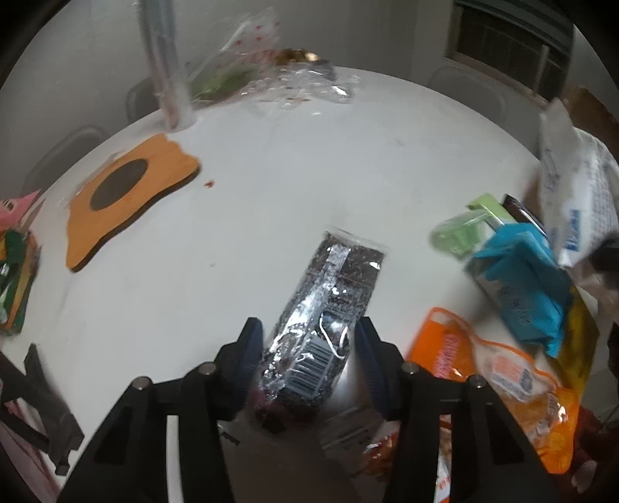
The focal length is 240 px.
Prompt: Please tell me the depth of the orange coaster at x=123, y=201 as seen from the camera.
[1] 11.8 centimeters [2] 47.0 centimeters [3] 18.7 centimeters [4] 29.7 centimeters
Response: [3]

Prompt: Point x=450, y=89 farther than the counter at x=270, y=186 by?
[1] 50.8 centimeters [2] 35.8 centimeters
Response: [1]

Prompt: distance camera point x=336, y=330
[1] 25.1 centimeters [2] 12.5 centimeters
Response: [2]

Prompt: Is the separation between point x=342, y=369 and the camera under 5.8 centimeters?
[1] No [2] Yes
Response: [1]

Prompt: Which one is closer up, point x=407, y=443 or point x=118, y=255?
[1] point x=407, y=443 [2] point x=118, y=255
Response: [1]

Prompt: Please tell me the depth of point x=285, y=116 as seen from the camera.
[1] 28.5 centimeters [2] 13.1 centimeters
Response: [1]

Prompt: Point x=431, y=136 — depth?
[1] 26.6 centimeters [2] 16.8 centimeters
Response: [1]

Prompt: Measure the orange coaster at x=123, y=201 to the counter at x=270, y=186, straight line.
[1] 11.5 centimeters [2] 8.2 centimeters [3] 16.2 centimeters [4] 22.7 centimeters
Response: [3]

